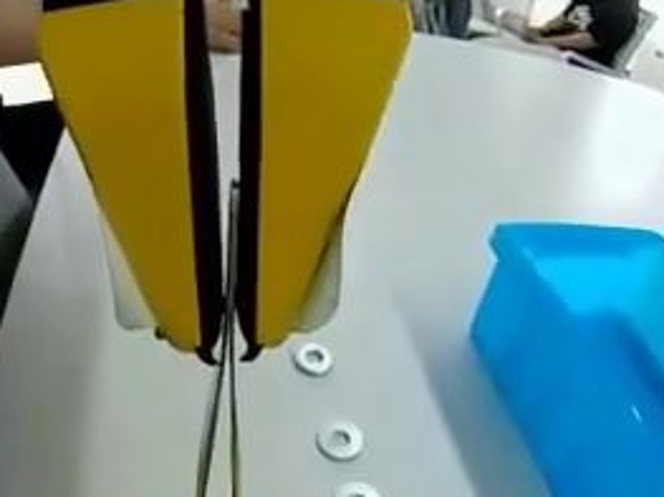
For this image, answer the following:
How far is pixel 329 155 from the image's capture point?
0.063 m

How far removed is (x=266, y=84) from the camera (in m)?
0.063

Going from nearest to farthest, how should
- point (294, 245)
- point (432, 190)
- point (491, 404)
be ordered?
point (294, 245) < point (491, 404) < point (432, 190)

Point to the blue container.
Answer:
(655, 425)

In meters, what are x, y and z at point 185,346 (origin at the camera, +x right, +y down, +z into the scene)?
(-0.017, 0.012, 0.061)

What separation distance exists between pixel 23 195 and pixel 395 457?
237 mm

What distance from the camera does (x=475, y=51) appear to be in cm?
75.4

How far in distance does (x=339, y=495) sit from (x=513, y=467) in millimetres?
69

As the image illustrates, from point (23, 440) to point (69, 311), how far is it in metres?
0.066

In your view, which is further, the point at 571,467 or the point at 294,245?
the point at 571,467

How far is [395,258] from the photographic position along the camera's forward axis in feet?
0.890

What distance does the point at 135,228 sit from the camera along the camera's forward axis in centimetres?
5.9

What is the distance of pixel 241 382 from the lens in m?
0.189

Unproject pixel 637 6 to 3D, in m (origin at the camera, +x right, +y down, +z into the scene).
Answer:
(1.410, -1.076, 1.920)

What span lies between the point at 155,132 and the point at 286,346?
15.7 centimetres

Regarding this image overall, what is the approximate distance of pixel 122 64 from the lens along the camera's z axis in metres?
0.060

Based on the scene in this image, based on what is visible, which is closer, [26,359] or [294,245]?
[294,245]

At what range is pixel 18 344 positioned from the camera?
0.180 m
